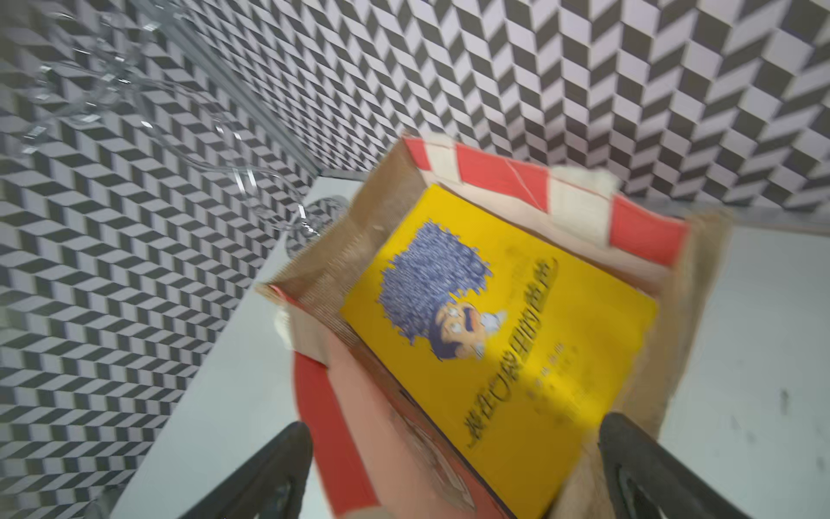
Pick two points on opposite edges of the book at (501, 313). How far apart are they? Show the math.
Actual size ≈ 14.5 cm
Endpoints: (434, 423), (545, 242)
Size in pixels = sqrt((545 - 434)^2 + (423 - 242)^2) = 212 px
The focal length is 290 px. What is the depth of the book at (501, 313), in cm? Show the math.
Distance = focal length * actual size / size in pixels = 290 * 14.5 / 212 = 19.8 cm
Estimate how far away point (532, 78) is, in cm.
30.1
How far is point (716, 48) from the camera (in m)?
0.220
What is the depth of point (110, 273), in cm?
47.7
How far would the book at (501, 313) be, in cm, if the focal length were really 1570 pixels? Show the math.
Distance = focal length * actual size / size in pixels = 1570 * 14.5 / 212 = 107.4 cm
